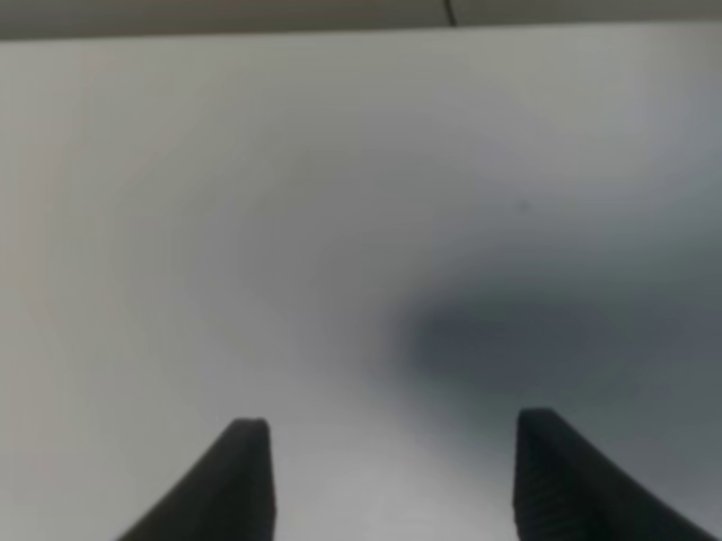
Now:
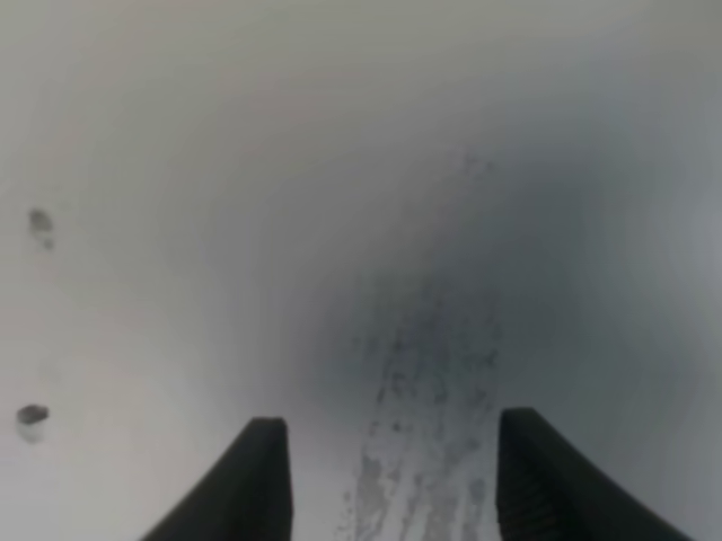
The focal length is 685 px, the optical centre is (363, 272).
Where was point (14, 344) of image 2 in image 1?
out of view
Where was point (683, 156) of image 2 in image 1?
out of view
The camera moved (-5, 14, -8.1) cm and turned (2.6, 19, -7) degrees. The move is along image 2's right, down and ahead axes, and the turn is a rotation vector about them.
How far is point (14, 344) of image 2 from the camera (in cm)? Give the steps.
Same point in image 1: out of view, so can't triangulate
Estimated depth ≈ 23.2 cm
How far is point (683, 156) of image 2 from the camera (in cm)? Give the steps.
Same point in image 1: out of view, so can't triangulate
Estimated depth ≈ 25.7 cm
